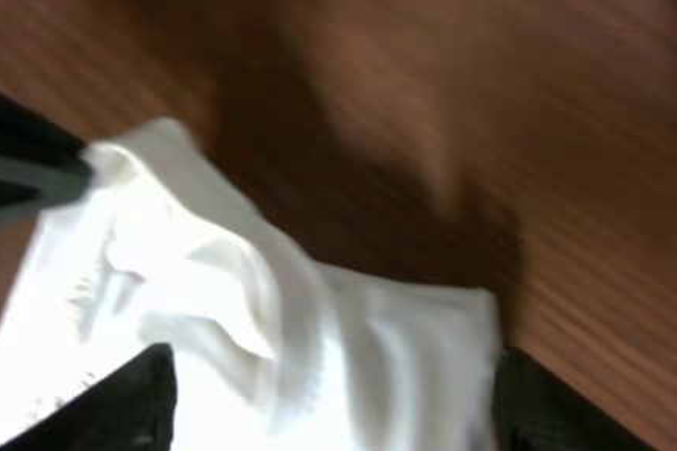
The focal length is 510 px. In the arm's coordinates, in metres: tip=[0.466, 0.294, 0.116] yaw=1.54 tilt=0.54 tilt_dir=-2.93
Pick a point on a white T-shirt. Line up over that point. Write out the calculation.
White T-shirt: at (308, 344)
Going straight down, the gripper lands at: (362, 338)
Offset right in the picture ≈ -0.015 m
Offset up in the picture ≈ 0.000 m
Picture right, in the arm's axes = (cos(yaw), sin(yaw)) = (cos(1.54), sin(1.54)) = (0.031, 1.000)
Picture up, in the arm's axes = (-sin(yaw), cos(yaw)) = (-1.000, 0.031)
Move = offset right × picture right + offset up × picture up = -0.015 × (0.031, 1.000) + 0.000 × (-1.000, 0.031) = (0.000, -0.015) m
Goal = tip + move = (0.466, 0.294) + (0.000, -0.015) = (0.466, 0.279) m
Distance to move = √(0.000² + (-0.015)²) = 0.015 m
Lined up before moving (within 0.02 m)? 0.015 < 0.02, so yes
